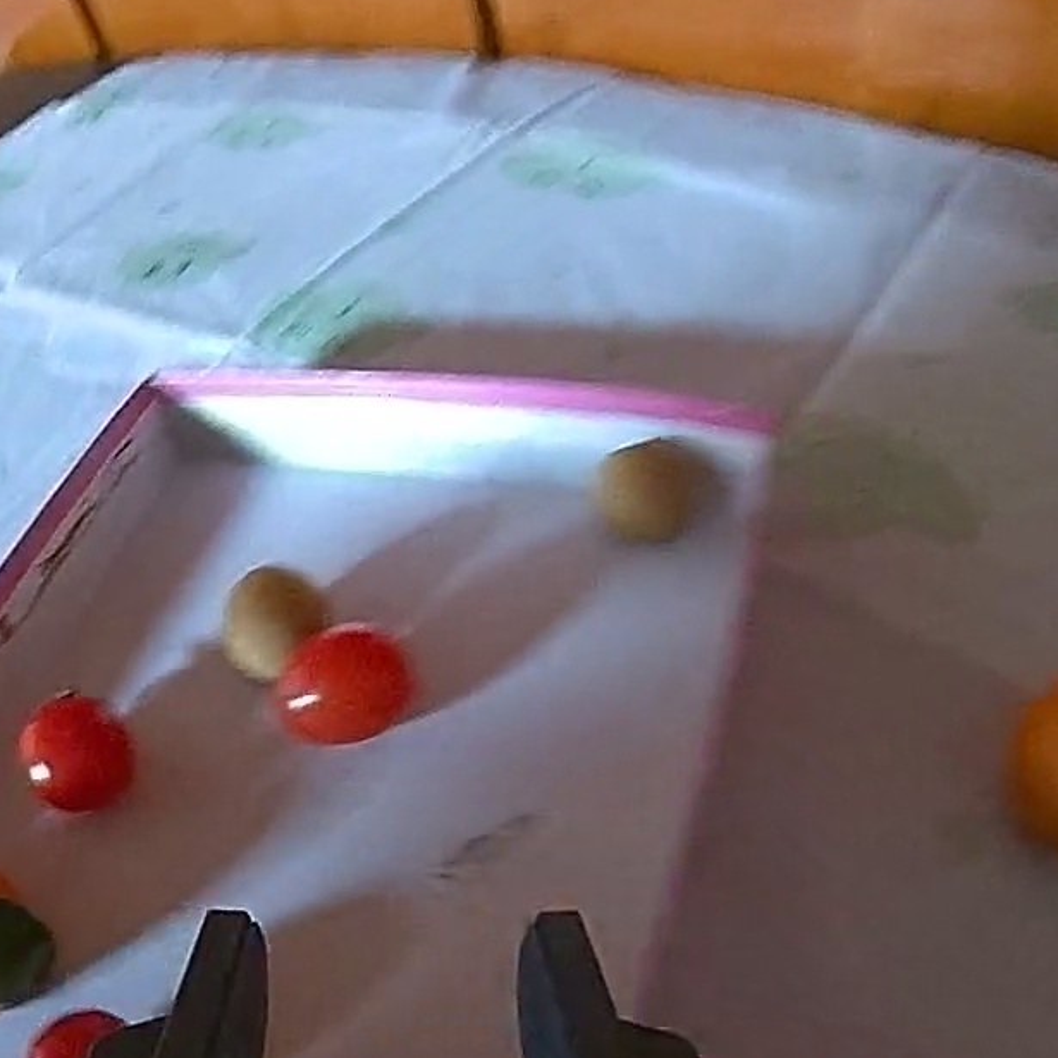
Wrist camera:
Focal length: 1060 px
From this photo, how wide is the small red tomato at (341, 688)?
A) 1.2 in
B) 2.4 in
A)
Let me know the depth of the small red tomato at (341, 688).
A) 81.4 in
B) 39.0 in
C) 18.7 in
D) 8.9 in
D)
